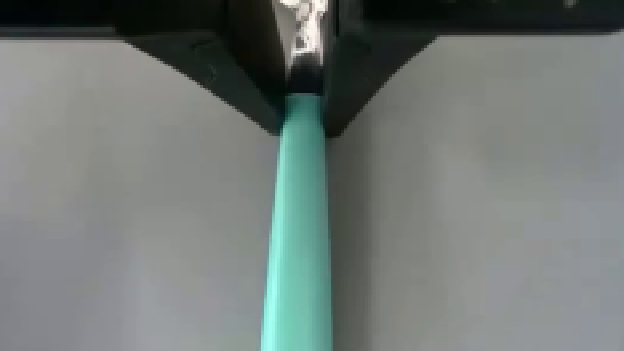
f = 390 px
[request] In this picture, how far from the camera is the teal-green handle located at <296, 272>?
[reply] Approximately 0.08 m
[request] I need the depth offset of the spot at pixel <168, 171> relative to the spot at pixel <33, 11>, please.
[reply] Approximately 0.07 m
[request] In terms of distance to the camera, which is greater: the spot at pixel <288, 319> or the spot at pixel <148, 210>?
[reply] The spot at pixel <148, 210>
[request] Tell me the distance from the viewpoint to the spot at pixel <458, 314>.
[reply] Approximately 0.09 m
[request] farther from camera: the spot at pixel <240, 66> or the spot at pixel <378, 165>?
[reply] The spot at pixel <378, 165>
